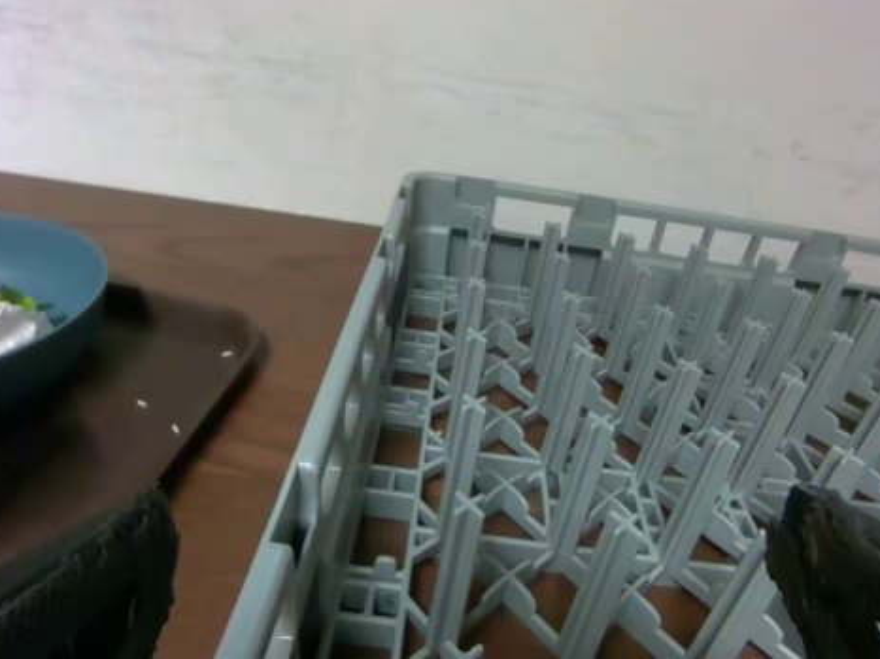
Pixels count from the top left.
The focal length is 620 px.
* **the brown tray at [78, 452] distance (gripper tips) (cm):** 29.6
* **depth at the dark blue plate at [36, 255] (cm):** 41.0
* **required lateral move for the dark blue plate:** left
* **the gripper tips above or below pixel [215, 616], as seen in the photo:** above
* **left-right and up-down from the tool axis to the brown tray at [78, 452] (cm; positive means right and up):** [-19.9, -12.2]
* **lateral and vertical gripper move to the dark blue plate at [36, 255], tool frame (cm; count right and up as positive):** [-29.1, -6.2]
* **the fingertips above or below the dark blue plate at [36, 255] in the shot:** below
